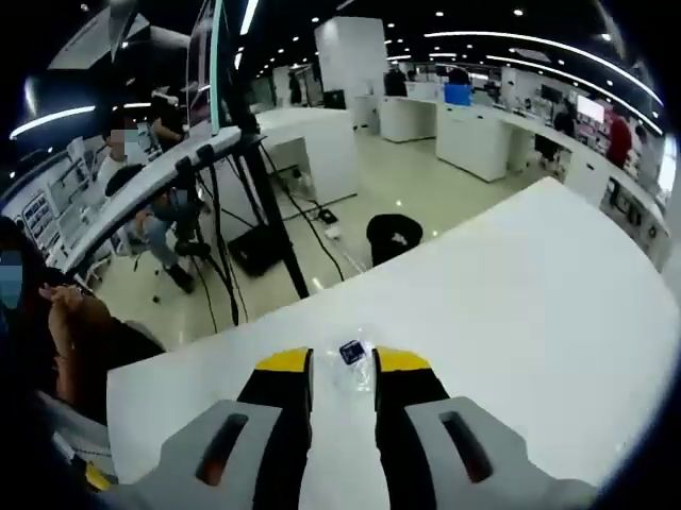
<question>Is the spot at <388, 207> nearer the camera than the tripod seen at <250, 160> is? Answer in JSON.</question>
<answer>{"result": false}</answer>
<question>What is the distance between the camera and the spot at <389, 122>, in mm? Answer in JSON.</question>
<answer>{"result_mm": 2853}</answer>
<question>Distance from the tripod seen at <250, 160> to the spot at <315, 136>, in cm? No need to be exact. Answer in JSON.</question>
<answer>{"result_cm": 125}</answer>
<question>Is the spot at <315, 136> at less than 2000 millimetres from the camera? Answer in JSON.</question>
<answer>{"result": true}</answer>
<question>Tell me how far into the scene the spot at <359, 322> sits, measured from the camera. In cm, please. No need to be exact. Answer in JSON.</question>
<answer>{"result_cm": 23}</answer>
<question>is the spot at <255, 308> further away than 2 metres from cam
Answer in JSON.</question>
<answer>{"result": false}</answer>
